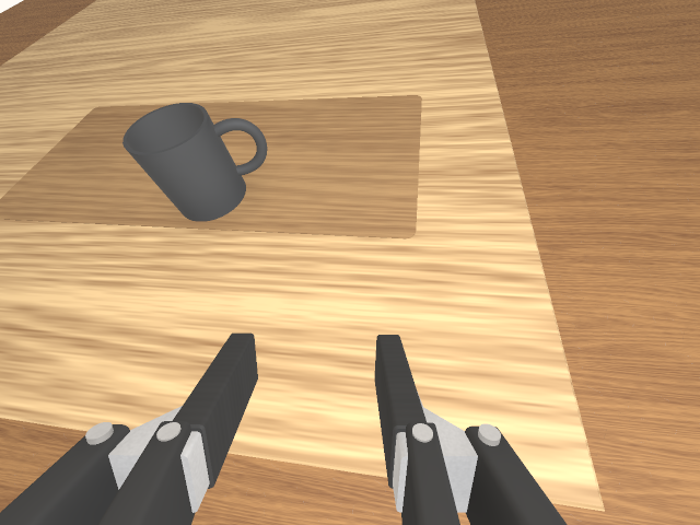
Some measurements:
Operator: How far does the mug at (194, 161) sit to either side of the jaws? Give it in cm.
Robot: 11.1 centimetres left
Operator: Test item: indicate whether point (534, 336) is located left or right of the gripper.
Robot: Right
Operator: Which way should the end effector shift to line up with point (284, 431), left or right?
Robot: Left
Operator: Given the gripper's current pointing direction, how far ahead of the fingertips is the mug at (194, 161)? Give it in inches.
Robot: 6.4 inches
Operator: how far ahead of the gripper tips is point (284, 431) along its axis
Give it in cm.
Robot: 4.9 centimetres
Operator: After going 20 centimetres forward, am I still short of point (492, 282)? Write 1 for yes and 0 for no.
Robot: 0
